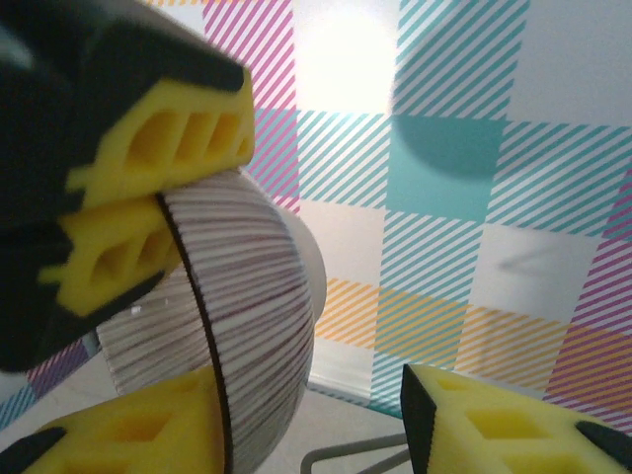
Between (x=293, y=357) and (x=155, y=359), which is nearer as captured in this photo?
(x=293, y=357)

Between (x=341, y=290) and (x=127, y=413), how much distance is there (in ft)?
1.184

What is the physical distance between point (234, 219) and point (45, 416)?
0.541m

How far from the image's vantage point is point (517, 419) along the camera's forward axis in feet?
0.222

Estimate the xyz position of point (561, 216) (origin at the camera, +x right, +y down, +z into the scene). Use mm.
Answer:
(202, -18, 311)

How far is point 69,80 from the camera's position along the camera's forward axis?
0.122 ft

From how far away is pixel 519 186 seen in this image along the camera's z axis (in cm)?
31.2

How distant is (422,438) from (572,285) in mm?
328

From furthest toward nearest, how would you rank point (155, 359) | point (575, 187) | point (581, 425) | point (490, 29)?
point (575, 187)
point (490, 29)
point (155, 359)
point (581, 425)

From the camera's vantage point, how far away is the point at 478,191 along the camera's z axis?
32.5cm

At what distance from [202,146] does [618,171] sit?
1.070ft

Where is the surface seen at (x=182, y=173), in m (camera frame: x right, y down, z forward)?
(-0.023, -0.011, 0.068)

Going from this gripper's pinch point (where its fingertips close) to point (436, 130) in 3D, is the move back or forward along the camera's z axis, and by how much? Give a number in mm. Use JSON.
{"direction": "forward", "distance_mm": 223}

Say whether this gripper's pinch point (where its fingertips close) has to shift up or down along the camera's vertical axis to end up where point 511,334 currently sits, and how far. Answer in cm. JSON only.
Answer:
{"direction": "down", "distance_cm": 5.8}

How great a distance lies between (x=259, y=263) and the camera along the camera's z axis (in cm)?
8.1

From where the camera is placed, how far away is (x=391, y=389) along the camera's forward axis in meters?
0.460

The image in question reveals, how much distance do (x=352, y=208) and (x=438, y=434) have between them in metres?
0.316

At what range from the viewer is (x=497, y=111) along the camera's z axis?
29.3 cm

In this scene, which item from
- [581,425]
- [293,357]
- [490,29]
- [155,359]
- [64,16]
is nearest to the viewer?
[64,16]

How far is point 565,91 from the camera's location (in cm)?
27.2

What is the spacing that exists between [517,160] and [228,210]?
0.958 ft

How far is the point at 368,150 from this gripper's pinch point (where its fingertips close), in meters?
0.279

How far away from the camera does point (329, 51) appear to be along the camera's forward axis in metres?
0.318

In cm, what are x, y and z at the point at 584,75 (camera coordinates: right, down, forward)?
(18.8, -11.2, 26.5)

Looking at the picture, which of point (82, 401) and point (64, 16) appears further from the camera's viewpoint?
point (82, 401)

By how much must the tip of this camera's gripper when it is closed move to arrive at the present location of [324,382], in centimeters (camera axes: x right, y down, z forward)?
(1.5, 14.9, 40.2)
